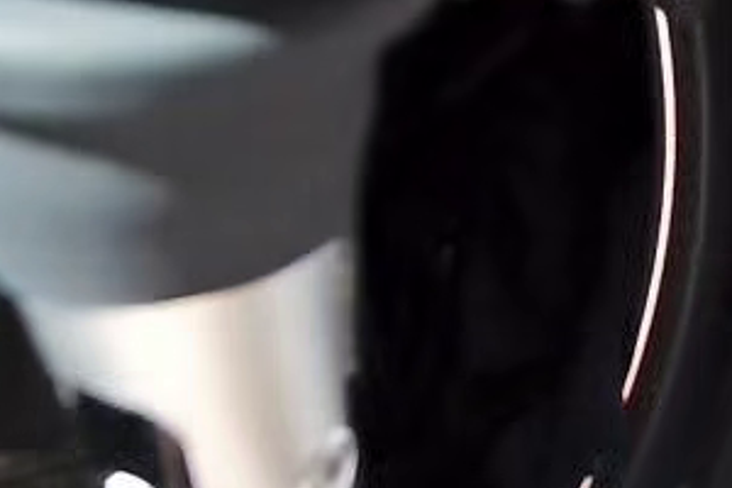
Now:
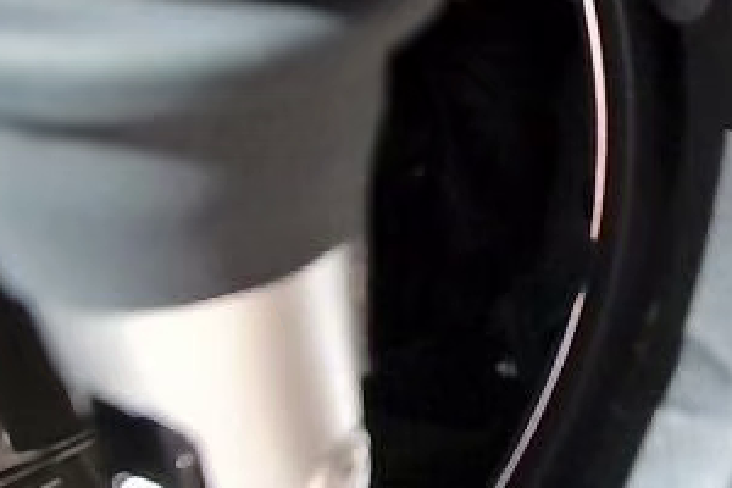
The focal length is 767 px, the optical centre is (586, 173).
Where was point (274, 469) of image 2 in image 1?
on the gripper
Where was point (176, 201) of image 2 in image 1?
on the gripper
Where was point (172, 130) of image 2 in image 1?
on the gripper
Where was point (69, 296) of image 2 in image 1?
on the gripper
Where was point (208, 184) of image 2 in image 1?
on the gripper
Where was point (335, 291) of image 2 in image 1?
on the gripper
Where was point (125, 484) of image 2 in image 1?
on the gripper
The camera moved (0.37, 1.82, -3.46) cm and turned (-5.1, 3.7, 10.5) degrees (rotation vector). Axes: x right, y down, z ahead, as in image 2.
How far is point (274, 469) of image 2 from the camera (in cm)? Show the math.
Same point in image 1: it moves with the camera, so can't triangulate
Depth ≈ 8.0 cm
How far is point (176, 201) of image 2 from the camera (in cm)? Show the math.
Same point in image 1: it moves with the camera, so can't triangulate
Depth ≈ 6.2 cm
